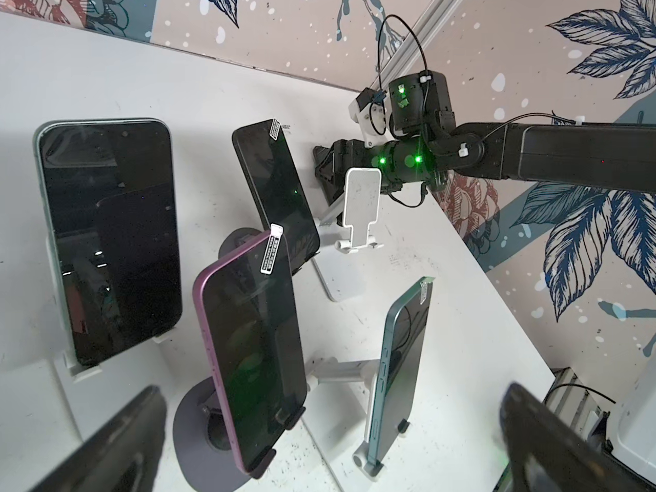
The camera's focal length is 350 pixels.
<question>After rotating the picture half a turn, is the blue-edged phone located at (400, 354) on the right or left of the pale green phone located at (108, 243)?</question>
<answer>Left</answer>
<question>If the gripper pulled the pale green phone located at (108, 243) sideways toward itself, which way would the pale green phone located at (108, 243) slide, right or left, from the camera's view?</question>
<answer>Right</answer>
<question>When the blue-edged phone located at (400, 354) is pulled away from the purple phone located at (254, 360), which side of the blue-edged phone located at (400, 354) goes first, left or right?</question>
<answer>Right</answer>
